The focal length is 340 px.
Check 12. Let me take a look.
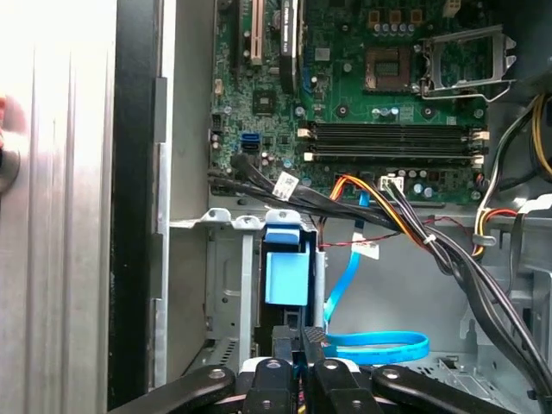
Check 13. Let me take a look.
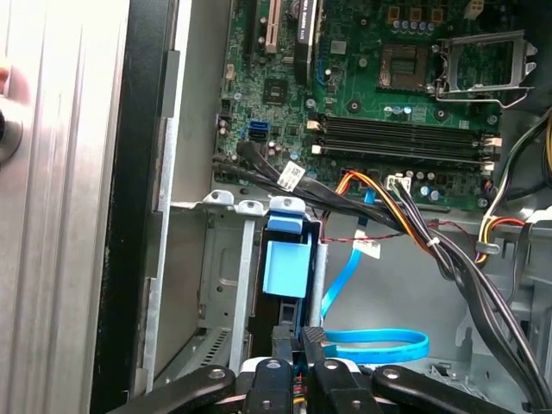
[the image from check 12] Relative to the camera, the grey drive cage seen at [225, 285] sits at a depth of 332 mm.
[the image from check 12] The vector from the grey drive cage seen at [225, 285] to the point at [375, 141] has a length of 192 mm.
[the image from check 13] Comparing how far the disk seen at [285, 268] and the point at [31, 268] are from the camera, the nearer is the disk seen at [285, 268].
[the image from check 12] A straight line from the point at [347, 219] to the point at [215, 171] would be 128 mm long.
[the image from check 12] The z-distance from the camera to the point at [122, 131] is 161 mm.
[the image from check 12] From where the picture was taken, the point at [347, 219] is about 263 mm away.
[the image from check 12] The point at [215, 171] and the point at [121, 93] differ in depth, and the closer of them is the point at [121, 93].
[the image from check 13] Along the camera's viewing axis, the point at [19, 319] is 349 mm out.
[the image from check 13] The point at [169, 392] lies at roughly 95 mm from the camera.
